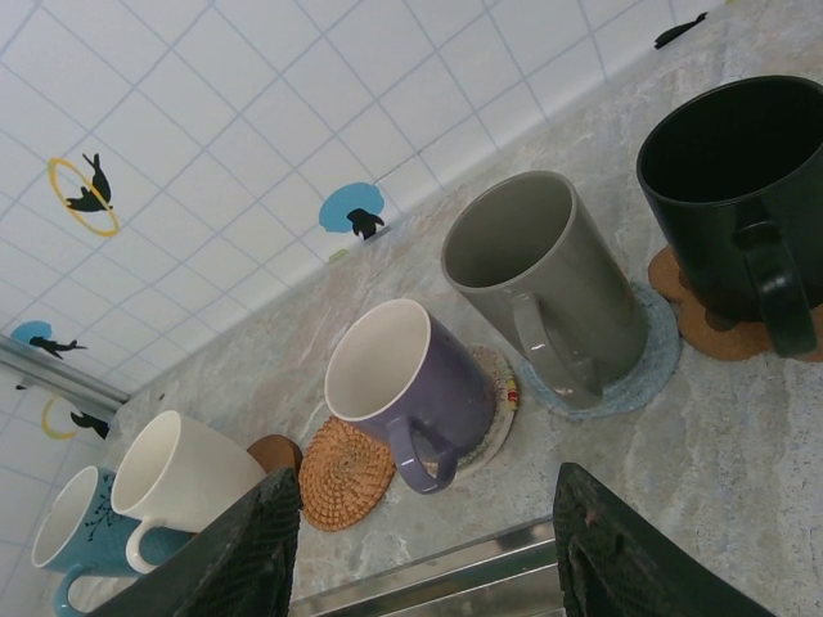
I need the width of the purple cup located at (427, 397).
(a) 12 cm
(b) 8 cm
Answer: (b) 8 cm
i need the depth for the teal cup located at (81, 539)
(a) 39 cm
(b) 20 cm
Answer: (a) 39 cm
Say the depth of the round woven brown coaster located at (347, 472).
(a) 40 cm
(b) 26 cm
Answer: (a) 40 cm
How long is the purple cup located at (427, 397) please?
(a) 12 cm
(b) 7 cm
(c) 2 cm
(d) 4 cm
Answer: (a) 12 cm
